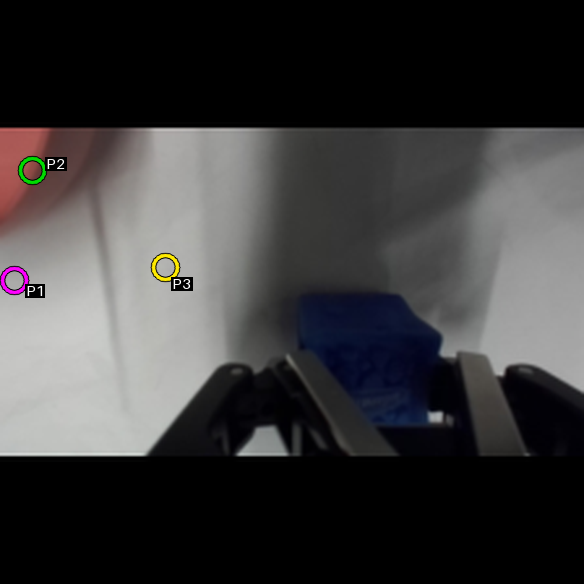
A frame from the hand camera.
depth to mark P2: 15.1cm.
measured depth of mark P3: 17.4cm.
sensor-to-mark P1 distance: 17.7cm.
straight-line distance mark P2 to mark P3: 7.4cm.
